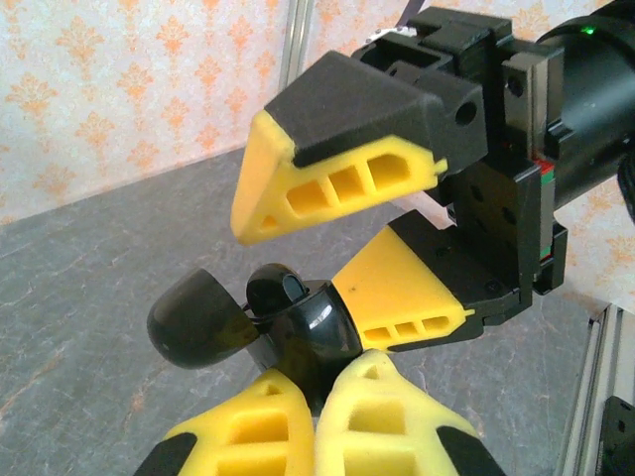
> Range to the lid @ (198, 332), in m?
0.079 m or so.
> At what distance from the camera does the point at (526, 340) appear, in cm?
54.3 cm.
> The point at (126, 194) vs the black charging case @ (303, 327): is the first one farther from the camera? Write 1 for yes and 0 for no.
1
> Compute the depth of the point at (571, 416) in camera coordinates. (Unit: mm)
Its depth is about 460 mm.
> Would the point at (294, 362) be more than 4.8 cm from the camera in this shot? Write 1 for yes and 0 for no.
1
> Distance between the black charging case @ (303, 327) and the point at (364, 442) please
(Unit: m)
~0.027 m
